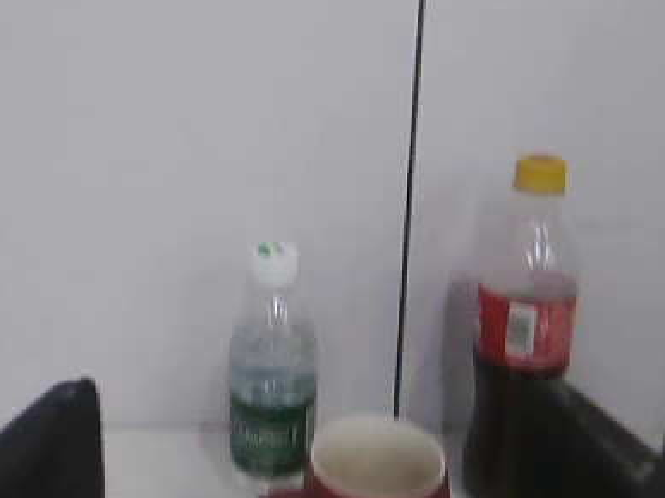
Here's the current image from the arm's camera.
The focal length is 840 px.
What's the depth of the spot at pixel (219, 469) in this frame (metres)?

0.625 m

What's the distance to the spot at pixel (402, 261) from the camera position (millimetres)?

641 mm

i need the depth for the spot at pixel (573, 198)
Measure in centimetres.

62.9 cm

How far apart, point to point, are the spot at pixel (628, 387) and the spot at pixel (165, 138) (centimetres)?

40.5 cm

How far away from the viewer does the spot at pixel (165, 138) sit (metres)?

0.597 m

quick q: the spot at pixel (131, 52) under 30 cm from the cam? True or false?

false

